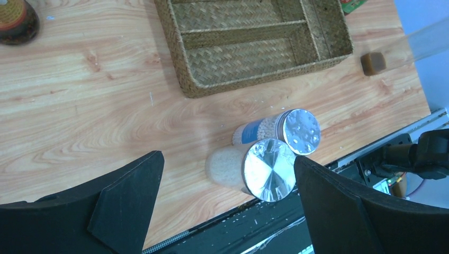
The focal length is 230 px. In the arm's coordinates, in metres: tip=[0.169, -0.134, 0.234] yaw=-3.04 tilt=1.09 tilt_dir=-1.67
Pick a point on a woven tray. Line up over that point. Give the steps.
Woven tray: pixel (245, 42)
Where the gripper would land: (175, 163)
Gap right in the picture: about 0.115 m
Gap up in the picture: about 0.232 m
Picture right, in the arm's axes = (cos(yaw), sin(yaw)) = (cos(-3.04), sin(-3.04)) = (-0.995, -0.101)
Picture up, in the arm's axes = (-sin(yaw), cos(yaw)) = (0.101, -0.995)
Move = gap right * picture right + gap up * picture up = 0.115 * (-0.995, -0.101) + 0.232 * (0.101, -0.995) = (-0.091, -0.242) m
Goal = tip + move = (0.169, -0.134) + (-0.091, -0.242) = (0.078, -0.376) m
Distance to move = sqrt((-0.091)^2 + (-0.242)^2) = 0.259 m
Lined up before moving (within 0.02 m)? 0.259 >= 0.02, so no
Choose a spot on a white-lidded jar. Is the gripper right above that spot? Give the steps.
White-lidded jar: pixel (292, 126)
Where the gripper would land: (175, 163)
Gap right in the picture: about 0.111 m
Gap up in the picture: about 0.044 m
Picture right, in the arm's axes = (cos(yaw), sin(yaw)) = (cos(-3.04), sin(-3.04)) = (-0.995, -0.101)
Picture up, in the arm's axes = (-sin(yaw), cos(yaw)) = (0.101, -0.995)
Move = gap right * picture right + gap up * picture up = 0.111 * (-0.995, -0.101) + 0.044 * (0.101, -0.995) = (-0.106, -0.055) m
Goal = tip + move = (0.169, -0.134) + (-0.106, -0.055) = (0.063, -0.189) m
Distance to move = sqrt((-0.106)^2 + (-0.055)^2) = 0.119 m
Lined up (within 0.02 m)? 0.119 >= 0.02, so no
